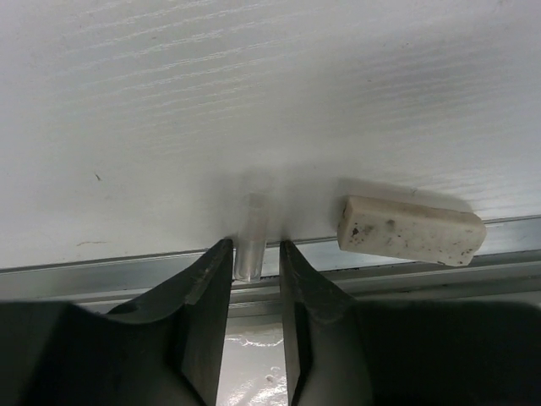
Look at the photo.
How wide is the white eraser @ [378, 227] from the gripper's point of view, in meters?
0.022 meters
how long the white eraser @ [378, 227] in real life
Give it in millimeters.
55 millimeters
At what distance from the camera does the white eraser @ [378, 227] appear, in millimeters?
127 millimeters
